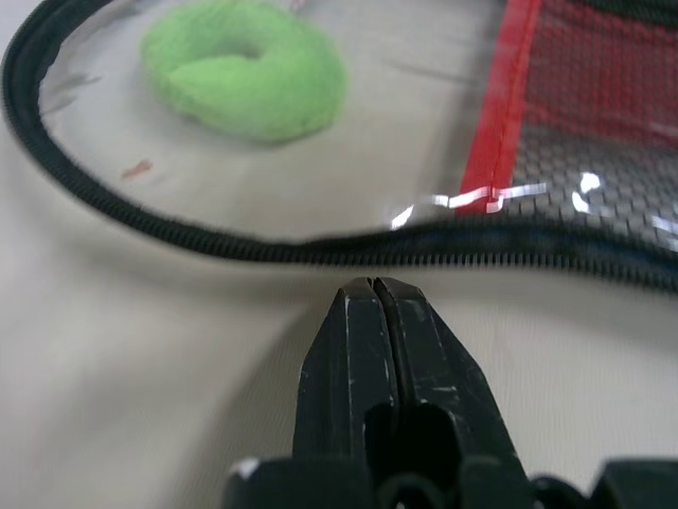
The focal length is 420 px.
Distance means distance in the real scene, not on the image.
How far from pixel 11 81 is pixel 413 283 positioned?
5.06 inches

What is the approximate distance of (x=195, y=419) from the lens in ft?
0.286

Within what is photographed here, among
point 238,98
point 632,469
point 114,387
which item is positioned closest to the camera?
point 632,469

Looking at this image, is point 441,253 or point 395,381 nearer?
point 395,381

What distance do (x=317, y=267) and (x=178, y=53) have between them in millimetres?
88

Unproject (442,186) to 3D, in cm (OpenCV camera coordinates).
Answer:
(2.9, -2.0, 11.8)

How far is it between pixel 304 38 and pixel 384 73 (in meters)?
0.029

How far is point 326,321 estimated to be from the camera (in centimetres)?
7.7

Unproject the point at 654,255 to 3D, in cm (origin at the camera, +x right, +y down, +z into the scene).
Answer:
(6.7, 0.0, 8.8)

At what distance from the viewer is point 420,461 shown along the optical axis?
2.40 inches

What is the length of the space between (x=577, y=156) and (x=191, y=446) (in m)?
0.116

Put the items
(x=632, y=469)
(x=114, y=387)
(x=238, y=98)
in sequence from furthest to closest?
(x=238, y=98), (x=114, y=387), (x=632, y=469)

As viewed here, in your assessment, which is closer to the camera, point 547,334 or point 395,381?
point 395,381

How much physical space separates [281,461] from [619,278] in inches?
3.26

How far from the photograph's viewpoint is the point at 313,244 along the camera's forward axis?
0.093 m

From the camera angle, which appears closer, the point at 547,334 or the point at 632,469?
the point at 632,469

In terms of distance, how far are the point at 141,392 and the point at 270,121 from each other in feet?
0.270

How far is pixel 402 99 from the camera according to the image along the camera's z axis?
13.6cm

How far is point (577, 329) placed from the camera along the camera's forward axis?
0.092m

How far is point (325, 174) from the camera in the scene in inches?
4.75

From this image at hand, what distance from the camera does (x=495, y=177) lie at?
104mm

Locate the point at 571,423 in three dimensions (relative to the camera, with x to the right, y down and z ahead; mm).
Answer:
(51, 36, 90)

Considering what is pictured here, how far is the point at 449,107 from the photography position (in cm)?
13.3
